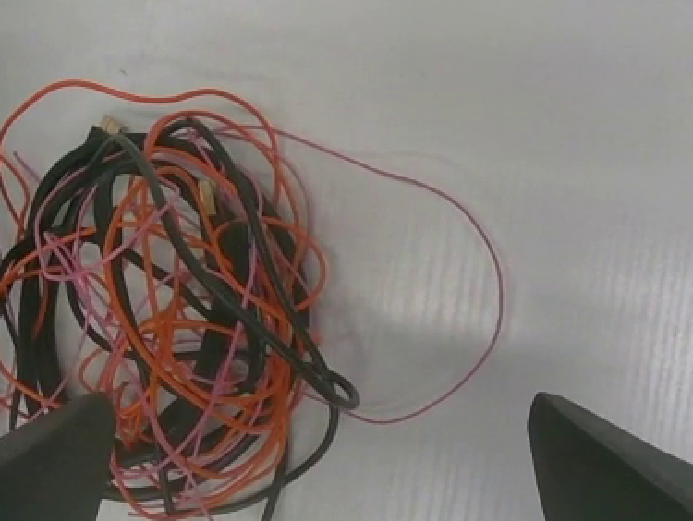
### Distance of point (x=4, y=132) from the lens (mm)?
300 mm

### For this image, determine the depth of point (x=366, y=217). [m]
0.260 m

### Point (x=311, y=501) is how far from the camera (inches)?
10.2 in

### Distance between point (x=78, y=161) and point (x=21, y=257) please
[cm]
4.4 cm

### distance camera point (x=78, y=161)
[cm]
28.2 cm

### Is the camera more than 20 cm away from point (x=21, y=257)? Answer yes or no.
Yes

